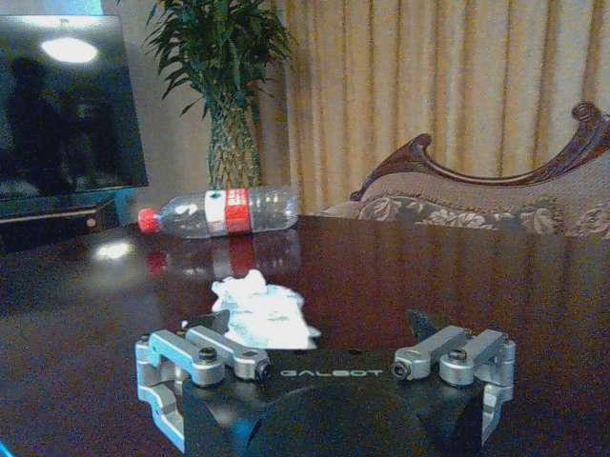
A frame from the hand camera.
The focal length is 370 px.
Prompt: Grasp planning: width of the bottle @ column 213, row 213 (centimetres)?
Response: 5.9cm

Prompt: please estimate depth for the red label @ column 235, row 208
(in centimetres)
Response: 48.2cm

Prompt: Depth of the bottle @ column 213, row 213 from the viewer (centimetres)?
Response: 47.9cm

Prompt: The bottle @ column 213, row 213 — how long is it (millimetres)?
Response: 211mm

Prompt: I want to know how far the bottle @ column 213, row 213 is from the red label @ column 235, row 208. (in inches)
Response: 1.2in

